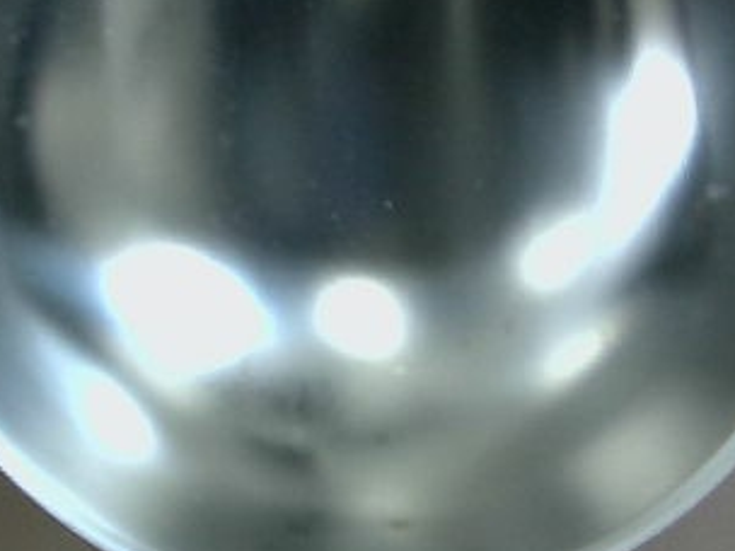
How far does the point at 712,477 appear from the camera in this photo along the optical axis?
0.146 meters

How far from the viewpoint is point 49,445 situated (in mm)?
128

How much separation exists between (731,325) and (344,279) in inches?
2.03

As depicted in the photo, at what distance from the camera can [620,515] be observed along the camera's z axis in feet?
0.454

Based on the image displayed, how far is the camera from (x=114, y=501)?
12.5 centimetres

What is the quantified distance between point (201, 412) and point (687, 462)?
0.201 ft

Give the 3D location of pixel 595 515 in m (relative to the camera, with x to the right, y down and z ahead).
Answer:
(0.027, 0.029, 0.137)

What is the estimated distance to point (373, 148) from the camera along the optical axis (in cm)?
14.4

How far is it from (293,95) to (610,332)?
0.051 meters

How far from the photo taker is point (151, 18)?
5.51 inches

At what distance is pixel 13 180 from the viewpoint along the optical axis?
0.137 metres

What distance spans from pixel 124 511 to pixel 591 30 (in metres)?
0.084

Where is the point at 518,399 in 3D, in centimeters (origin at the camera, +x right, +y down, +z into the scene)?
(1.9, 1.5, 14.2)

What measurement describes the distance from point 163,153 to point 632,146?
0.060 m

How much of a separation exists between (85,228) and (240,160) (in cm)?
2.1

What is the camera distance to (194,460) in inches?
5.17

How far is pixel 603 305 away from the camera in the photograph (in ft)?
0.481

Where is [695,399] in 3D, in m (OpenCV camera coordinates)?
(0.041, 0.016, 0.148)
